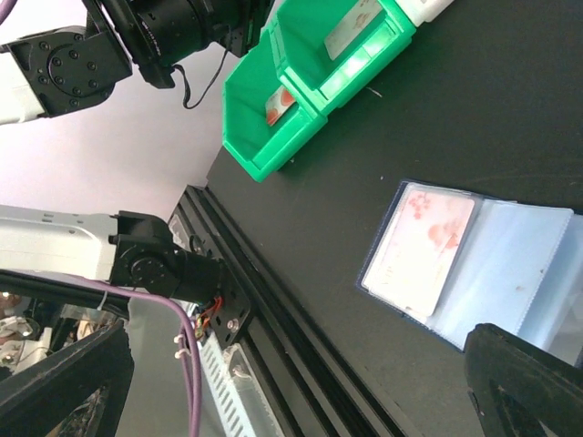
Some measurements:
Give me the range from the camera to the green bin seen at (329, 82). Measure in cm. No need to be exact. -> roughly 38cm
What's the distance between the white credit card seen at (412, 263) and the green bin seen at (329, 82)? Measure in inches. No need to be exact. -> roughly 9in
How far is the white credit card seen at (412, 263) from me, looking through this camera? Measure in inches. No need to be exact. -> roughly 11in
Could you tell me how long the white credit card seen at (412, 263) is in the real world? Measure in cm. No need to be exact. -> roughly 9cm
